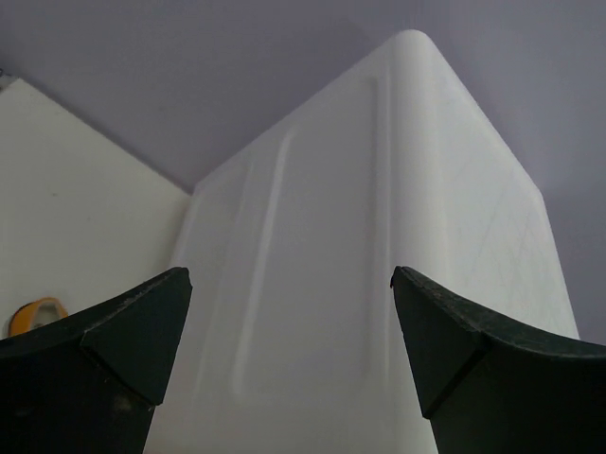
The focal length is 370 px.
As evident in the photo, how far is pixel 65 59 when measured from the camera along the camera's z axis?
48.3 cm

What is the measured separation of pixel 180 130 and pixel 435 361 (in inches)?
21.08

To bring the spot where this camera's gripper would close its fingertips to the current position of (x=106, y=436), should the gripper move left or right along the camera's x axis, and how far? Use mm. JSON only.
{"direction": "left", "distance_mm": 42}

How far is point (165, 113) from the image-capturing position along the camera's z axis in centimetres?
53.1

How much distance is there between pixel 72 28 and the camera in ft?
1.466

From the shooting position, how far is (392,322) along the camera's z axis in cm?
21.1

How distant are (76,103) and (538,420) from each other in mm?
653

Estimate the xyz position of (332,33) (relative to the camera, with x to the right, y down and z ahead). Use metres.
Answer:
(0.030, -0.217, 0.402)

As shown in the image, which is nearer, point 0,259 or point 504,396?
point 504,396

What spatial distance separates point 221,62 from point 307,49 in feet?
0.360

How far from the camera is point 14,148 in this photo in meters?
0.509

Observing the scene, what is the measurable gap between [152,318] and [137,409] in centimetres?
2.5

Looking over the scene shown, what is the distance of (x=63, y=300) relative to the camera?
49.2cm

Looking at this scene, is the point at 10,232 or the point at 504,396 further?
the point at 10,232

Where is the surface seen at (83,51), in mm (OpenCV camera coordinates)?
(-284, -232, 469)

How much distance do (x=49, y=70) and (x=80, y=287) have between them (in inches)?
11.86

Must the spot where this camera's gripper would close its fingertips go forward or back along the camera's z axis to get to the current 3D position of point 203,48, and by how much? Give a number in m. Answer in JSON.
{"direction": "forward", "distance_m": 0.290}

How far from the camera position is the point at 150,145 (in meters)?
0.589

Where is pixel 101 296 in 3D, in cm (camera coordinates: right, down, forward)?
(-29.3, 9.2, 52.9)

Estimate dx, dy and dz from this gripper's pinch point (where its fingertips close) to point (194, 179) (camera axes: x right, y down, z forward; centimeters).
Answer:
(-18.5, -10.8, 48.6)

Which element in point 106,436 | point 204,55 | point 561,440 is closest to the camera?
point 561,440

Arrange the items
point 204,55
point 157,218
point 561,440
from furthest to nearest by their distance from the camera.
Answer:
1. point 157,218
2. point 204,55
3. point 561,440

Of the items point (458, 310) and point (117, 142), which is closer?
point (458, 310)

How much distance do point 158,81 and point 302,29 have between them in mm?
212

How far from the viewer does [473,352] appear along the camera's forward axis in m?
0.079

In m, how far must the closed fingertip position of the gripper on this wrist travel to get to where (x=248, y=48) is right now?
0.369

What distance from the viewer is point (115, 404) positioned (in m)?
0.091
